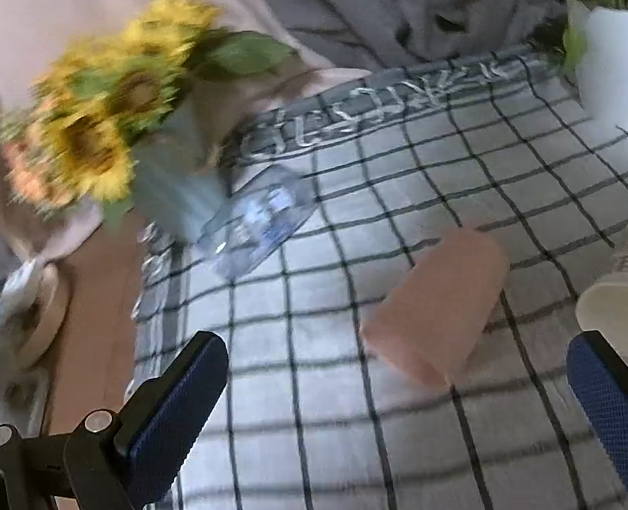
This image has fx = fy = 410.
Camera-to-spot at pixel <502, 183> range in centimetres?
That's 38.2 cm.
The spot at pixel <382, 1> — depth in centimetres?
About 42.9 cm.
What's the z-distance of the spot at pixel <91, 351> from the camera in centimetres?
Depth: 45.8 cm.
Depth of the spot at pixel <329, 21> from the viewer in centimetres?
I'd say 48.5 cm.
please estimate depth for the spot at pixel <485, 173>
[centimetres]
I'd say 39.9 cm.
